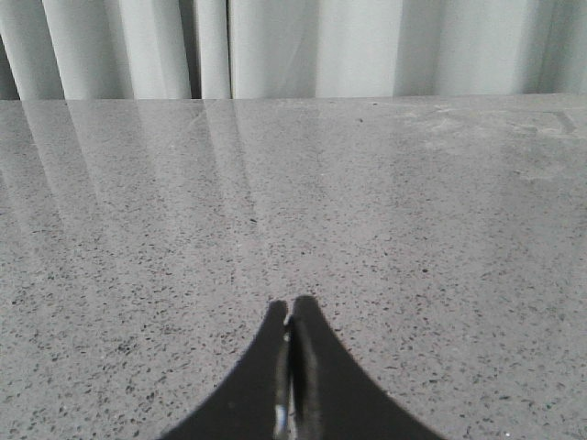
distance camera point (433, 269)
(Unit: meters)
0.268 meters

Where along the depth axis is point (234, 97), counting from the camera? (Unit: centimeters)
65.3 centimeters

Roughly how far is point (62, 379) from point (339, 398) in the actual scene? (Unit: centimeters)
18.1 centimeters

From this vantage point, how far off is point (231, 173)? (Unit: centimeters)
41.0 centimeters

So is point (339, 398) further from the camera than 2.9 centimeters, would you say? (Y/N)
Y

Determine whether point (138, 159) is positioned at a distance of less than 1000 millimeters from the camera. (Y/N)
Y

